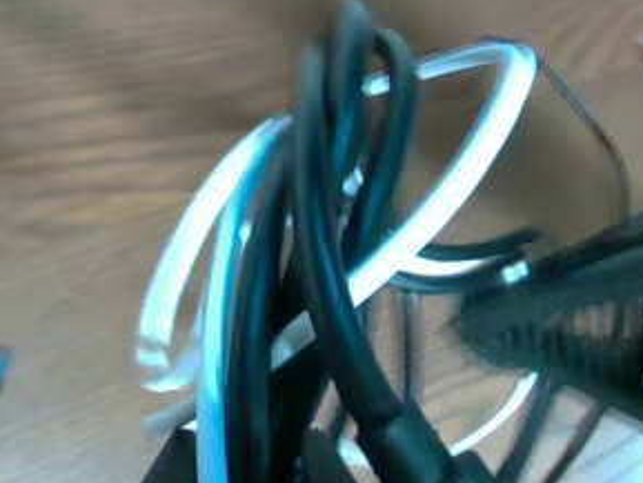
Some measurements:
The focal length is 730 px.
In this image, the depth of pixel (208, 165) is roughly 41cm.
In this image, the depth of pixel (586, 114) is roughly 60cm.
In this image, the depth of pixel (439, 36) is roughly 54cm.
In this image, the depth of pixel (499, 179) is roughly 53cm.
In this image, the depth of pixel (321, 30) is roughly 48cm.
